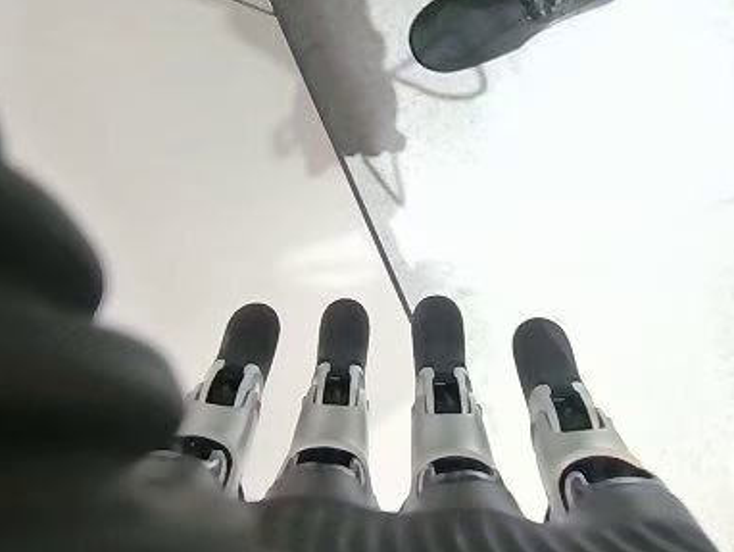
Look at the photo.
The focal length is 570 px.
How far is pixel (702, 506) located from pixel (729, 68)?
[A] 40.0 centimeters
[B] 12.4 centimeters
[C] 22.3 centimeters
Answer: [A] 40.0 centimeters
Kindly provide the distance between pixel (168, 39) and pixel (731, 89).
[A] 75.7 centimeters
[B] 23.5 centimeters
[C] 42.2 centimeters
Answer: [C] 42.2 centimeters
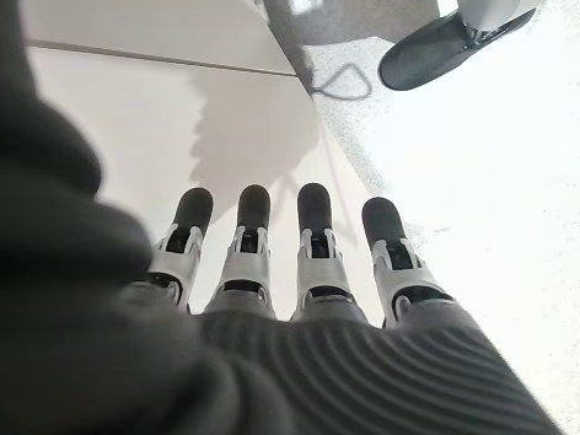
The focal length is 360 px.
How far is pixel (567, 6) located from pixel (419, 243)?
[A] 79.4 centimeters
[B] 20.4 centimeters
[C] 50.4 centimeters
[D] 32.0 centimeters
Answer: [D] 32.0 centimeters
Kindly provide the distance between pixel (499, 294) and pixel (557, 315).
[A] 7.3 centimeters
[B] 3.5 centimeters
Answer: [A] 7.3 centimeters
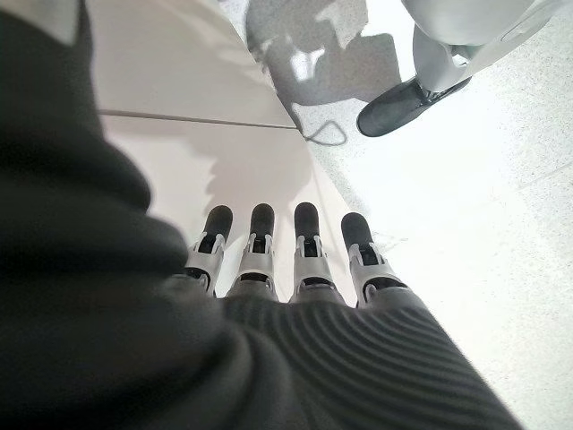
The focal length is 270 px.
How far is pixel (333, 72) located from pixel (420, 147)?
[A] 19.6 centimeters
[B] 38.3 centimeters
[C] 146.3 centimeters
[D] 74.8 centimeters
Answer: [A] 19.6 centimeters
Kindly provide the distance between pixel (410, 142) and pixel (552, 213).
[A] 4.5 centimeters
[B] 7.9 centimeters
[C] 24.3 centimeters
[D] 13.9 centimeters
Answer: [C] 24.3 centimeters
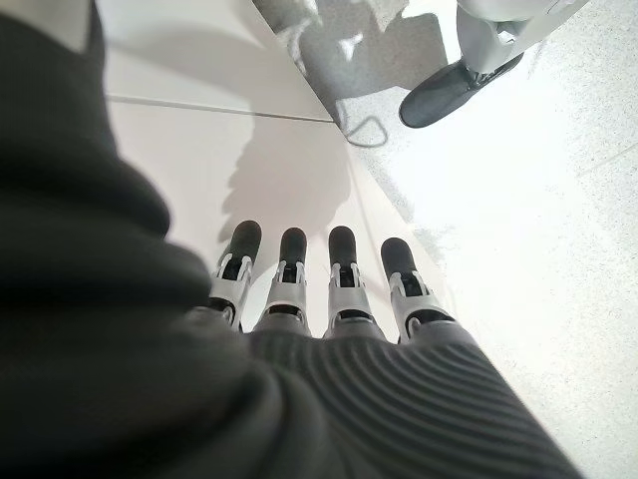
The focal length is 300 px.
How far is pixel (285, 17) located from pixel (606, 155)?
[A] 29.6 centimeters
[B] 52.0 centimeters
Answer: [B] 52.0 centimeters
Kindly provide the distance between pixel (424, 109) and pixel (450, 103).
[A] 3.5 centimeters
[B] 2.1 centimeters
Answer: [A] 3.5 centimeters
